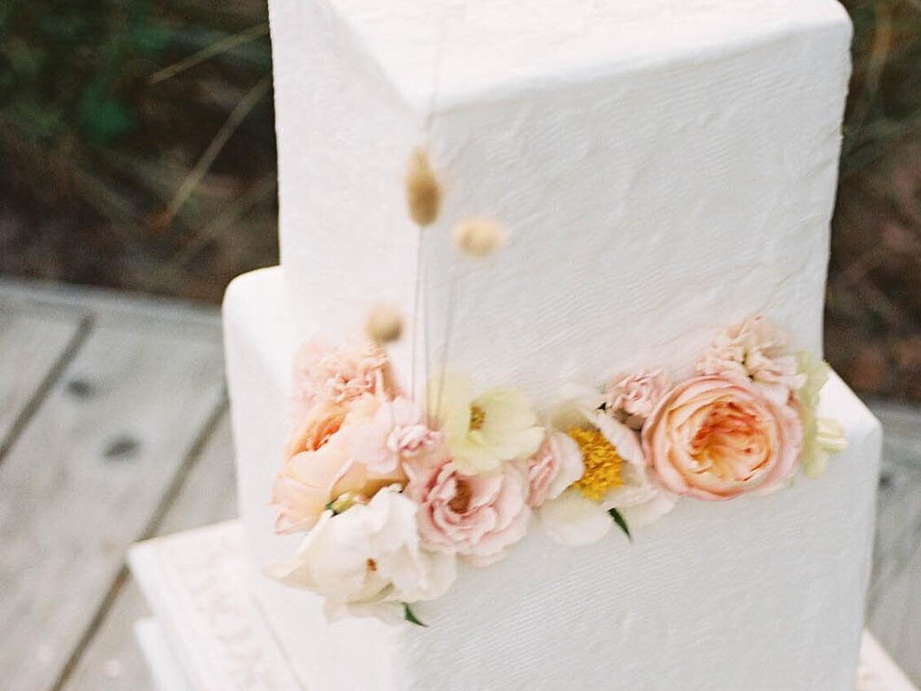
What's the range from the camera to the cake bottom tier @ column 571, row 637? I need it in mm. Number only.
1132
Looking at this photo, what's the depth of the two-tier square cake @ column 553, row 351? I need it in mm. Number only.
1073
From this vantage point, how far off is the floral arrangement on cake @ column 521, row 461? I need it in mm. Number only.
1067
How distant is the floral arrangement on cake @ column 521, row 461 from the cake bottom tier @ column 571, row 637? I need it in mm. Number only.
98
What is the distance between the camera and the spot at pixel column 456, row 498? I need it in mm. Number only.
1063
